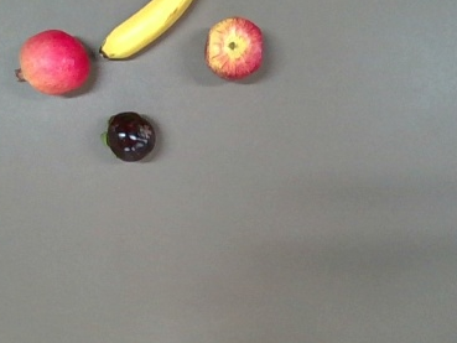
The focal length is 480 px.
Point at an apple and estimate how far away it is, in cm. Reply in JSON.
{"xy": [233, 48], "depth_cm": 54.2}
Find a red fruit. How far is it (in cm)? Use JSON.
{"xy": [55, 61], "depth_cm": 54.9}
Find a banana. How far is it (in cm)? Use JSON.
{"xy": [134, 34], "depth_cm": 56.8}
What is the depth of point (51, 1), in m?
0.601
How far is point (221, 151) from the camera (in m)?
0.618
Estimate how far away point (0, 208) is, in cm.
64.0
